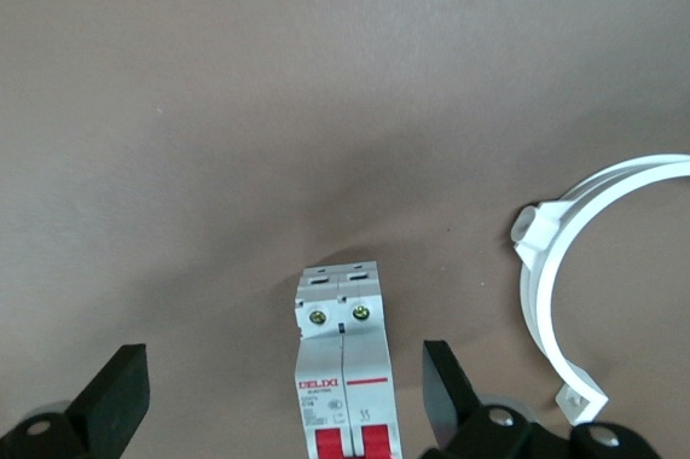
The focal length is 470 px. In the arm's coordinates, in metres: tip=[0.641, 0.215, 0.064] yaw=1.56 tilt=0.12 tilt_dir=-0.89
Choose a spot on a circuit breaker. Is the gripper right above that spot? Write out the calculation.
Circuit breaker: pixel (342, 366)
Going straight down, the gripper lands at: (297, 306)
Offset right in the picture ≈ 0.020 m
Offset up in the picture ≈ -0.012 m
Picture right, in the arm's axes = (cos(yaw), sin(yaw)) = (cos(1.56), sin(1.56)) = (0.011, 1.000)
Picture up, in the arm's axes = (-sin(yaw), cos(yaw)) = (-1.000, 0.011)
Move = offset right * picture right + offset up * picture up = 0.020 * (0.011, 1.000) + (-0.012) * (-1.000, 0.011) = (0.012, 0.020) m
Target = tip + move = (0.641, 0.215) + (0.012, 0.020) = (0.653, 0.235) m
Distance to move = sqrt(0.012^2 + 0.020^2) = 0.023 m
Lined up (within 0.02 m)? 0.023 >= 0.02, so no
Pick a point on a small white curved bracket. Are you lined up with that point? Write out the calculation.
Small white curved bracket: pixel (539, 284)
Going straight down, the gripper lands at: (297, 306)
Offset right in the picture ≈ 0.105 m
Offset up in the picture ≈ 0.004 m
Picture right, in the arm's axes = (cos(yaw), sin(yaw)) = (cos(1.56), sin(1.56)) = (0.011, 1.000)
Picture up, in the arm's axes = (-sin(yaw), cos(yaw)) = (-1.000, 0.011)
Move = offset right * picture right + offset up * picture up = 0.105 * (0.011, 1.000) + 0.004 * (-1.000, 0.011) = (-0.003, 0.105) m
Target = tip + move = (0.641, 0.215) + (-0.003, 0.105) = (0.638, 0.320) m
Distance to move = sqrt((-0.003)^2 + 0.105^2) = 0.105 m
Lined up (within 0.02 m)? 0.105 >= 0.02, so no
